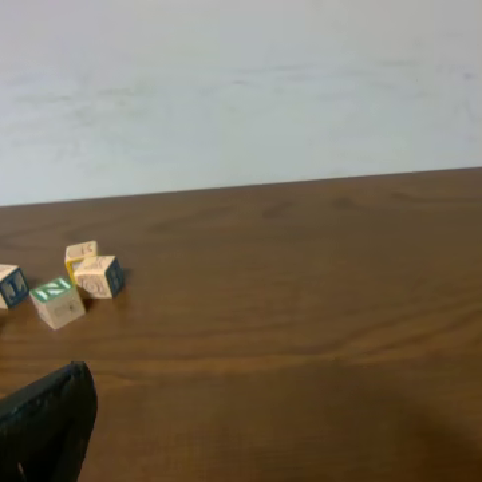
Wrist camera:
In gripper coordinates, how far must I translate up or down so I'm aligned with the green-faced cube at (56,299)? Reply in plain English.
Move 12.7 cm down.
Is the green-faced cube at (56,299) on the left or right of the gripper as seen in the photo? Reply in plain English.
From what I can see, left.
